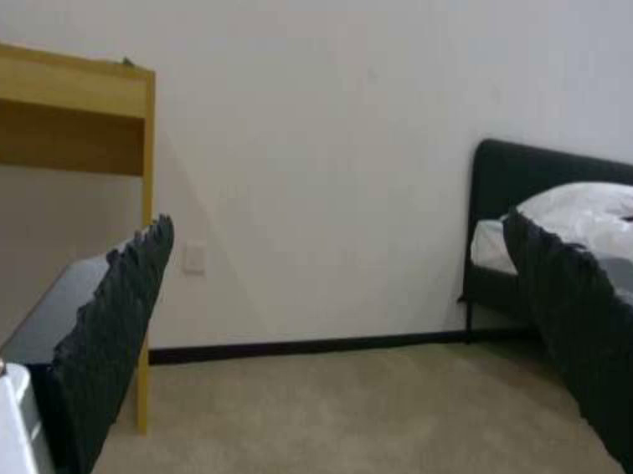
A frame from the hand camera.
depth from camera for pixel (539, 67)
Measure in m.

About 2.30 metres

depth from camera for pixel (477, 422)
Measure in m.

About 1.41 metres

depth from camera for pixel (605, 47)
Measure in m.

About 2.49 metres

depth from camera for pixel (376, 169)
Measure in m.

About 1.94 metres

